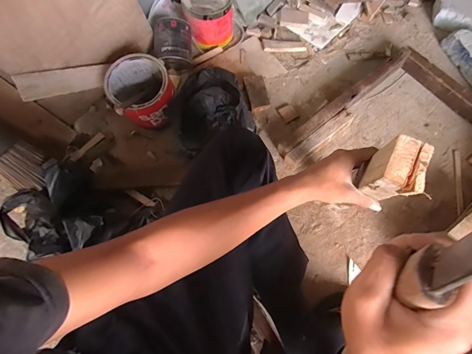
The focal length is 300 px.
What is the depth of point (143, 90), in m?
0.737
